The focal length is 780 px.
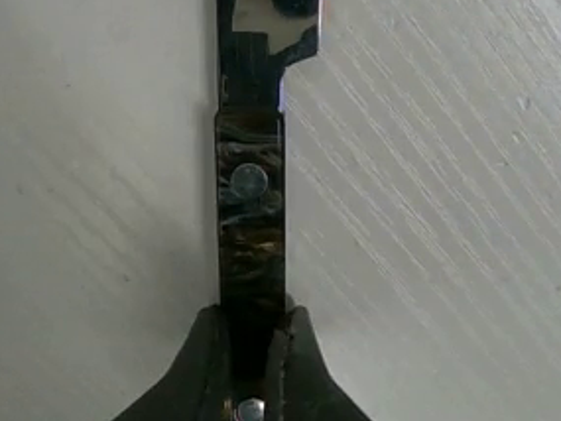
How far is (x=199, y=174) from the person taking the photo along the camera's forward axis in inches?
5.59

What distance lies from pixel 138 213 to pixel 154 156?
1.1 centimetres

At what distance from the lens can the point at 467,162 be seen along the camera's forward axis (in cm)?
14.3

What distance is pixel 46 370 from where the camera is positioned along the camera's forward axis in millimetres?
154

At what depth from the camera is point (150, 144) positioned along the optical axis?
140 millimetres

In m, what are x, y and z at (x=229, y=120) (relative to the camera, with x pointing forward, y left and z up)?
(0.136, 0.009, 0.016)

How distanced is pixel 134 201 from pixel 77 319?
0.088 feet

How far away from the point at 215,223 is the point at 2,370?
0.173 ft

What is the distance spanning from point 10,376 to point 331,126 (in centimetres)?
8.0

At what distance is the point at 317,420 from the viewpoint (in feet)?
0.297

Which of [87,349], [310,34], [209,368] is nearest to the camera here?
[209,368]

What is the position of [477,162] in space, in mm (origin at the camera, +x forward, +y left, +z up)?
(143, -36, 9)

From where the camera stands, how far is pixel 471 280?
15.0 centimetres

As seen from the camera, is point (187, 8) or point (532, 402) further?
point (532, 402)

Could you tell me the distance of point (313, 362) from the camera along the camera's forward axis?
0.371 ft

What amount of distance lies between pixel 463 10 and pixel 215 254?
6.2 cm

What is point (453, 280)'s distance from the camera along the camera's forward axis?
15.0cm

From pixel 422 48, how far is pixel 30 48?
6.8 centimetres

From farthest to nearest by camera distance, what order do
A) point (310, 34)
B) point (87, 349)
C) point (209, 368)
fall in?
point (87, 349) > point (310, 34) > point (209, 368)

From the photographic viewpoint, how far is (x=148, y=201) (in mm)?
143

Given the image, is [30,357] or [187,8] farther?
[30,357]

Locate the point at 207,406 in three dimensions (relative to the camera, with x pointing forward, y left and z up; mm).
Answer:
(97, 9, -25)
